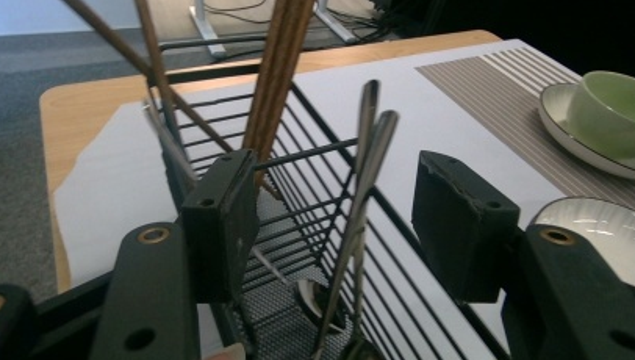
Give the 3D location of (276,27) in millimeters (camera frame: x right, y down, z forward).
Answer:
(-24, -89, 196)

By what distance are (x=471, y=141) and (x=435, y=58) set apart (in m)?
0.200

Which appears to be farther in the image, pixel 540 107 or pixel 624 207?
pixel 540 107

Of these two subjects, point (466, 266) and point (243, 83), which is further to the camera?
point (243, 83)

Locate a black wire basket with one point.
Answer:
[312,198]

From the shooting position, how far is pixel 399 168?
0.363m

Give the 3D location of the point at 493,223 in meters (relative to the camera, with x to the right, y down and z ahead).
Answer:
(0.039, 0.009, 0.075)

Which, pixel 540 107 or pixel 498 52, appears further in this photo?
pixel 498 52

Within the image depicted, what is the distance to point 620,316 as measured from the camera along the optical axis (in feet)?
0.172

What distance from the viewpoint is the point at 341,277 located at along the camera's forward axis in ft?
0.530

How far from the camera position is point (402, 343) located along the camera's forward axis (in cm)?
24.1

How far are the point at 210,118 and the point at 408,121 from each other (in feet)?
0.777

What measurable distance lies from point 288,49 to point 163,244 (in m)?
0.159

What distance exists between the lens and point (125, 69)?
145.9cm

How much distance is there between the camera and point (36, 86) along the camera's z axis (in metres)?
1.304

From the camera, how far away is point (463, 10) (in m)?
1.611

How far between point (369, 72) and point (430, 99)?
9.4 centimetres

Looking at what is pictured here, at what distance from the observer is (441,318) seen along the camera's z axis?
0.258 meters
